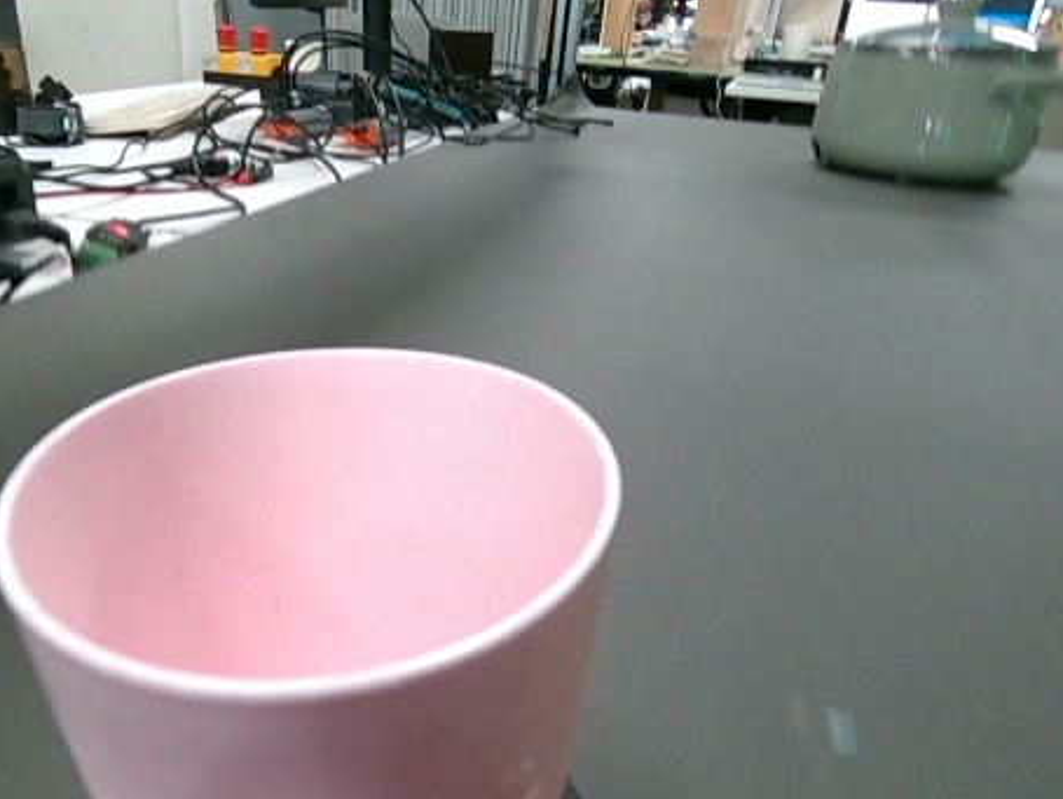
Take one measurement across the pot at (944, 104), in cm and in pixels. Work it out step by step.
True span ≈ 19.8 cm
Opposite edges: (917, 25), (983, 185)
Span in the image = √((983 - 917)² + (185 - 25)²) = 173 px
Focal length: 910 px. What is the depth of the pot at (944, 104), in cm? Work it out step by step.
Distance = focal length · true span / span in the image = 910 · 19.8 / 173 = 104.2 cm
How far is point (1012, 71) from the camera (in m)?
0.963
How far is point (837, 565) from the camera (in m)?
0.310
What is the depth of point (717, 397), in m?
0.440
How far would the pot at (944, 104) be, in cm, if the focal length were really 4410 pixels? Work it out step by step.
Distance = focal length · true span / span in the image = 4410 · 19.8 / 173 = 504.7 cm
